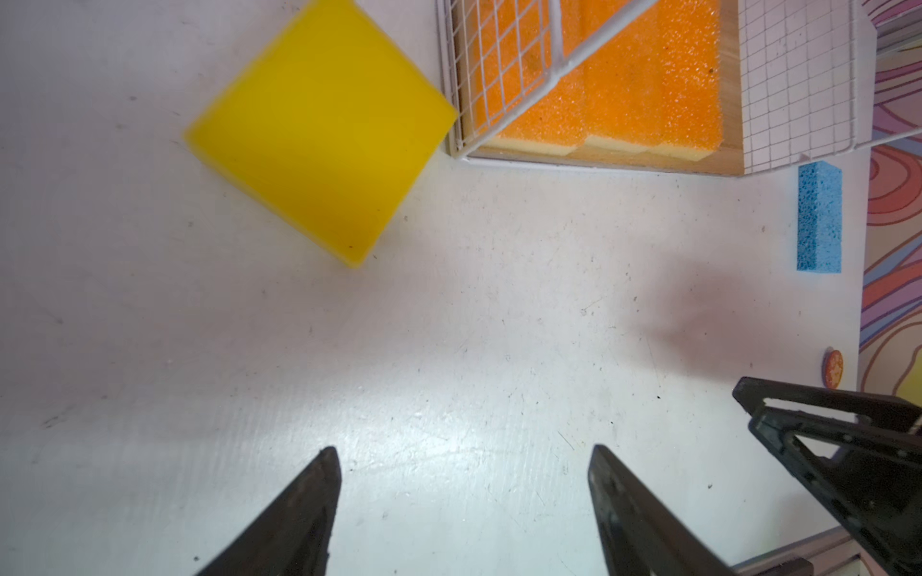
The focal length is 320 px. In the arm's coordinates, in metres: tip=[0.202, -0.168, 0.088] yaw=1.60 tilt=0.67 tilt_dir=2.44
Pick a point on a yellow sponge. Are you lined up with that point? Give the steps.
Yellow sponge: pixel (319, 129)
Where the gripper would land if lowered vertically: (387, 391)
Offset right in the picture ≈ -0.035 m
Offset up in the picture ≈ 0.110 m
Picture right, in the arm's axes = (cos(yaw), sin(yaw)) = (cos(1.60), sin(1.60)) = (-0.029, 1.000)
Picture up, in the arm's axes = (-sin(yaw), cos(yaw)) = (-1.000, -0.029)
Move = offset right × picture right + offset up × picture up = -0.035 × (-0.029, 1.000) + 0.110 × (-1.000, -0.029) = (-0.109, -0.038) m
Goal = tip + move = (0.202, -0.168) + (-0.109, -0.038) = (0.093, -0.206) m
Distance to move = √((-0.109)² + (-0.038)²) = 0.115 m
Lined up (within 0.02 m)? 0.115 ≥ 0.02, so no
